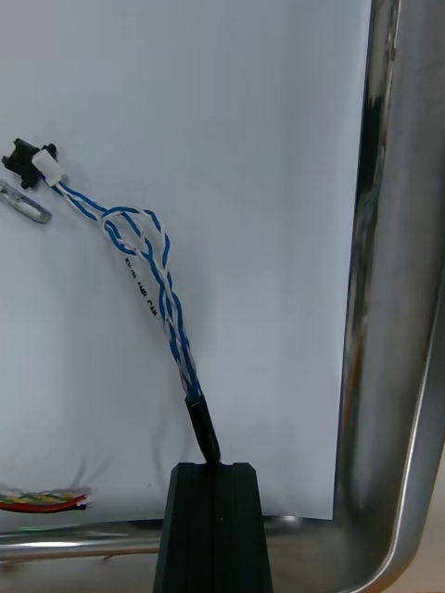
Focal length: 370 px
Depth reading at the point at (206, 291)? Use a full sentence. The point at (206, 291) sits 125 mm from the camera.
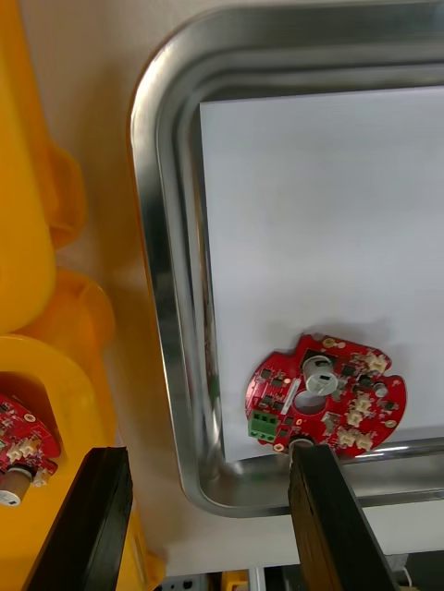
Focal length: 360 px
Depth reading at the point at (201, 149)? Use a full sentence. The point at (201, 149) sits 151 mm from the camera.
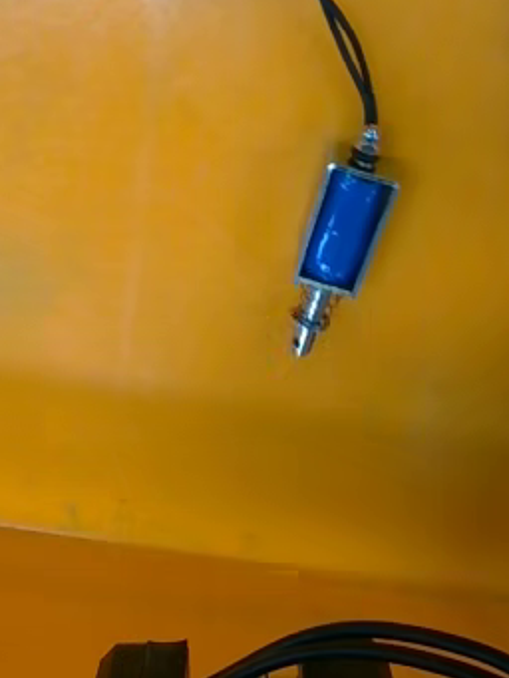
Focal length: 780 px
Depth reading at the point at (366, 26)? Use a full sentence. The point at (366, 26) sits 163 mm from the camera.
